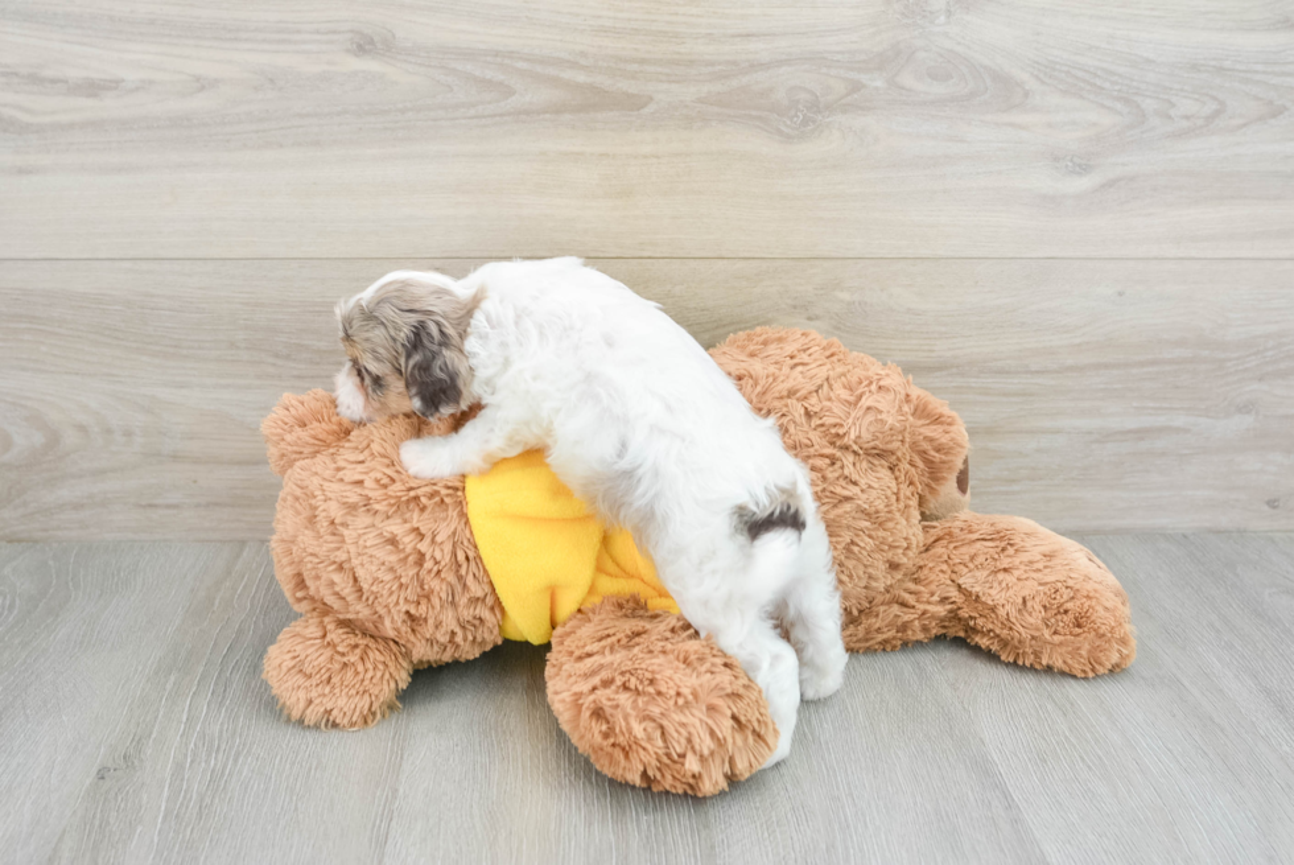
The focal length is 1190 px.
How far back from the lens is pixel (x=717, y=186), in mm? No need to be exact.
732 mm.
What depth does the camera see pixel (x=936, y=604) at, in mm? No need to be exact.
713 mm.
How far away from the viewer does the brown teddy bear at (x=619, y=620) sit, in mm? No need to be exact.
649 mm.
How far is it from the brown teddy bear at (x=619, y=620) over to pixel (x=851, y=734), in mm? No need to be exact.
140 mm.
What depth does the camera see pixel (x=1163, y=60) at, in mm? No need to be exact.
728 mm.
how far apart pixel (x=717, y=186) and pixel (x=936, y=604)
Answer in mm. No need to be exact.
287 mm.
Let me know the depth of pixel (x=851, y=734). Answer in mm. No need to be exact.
647 mm.
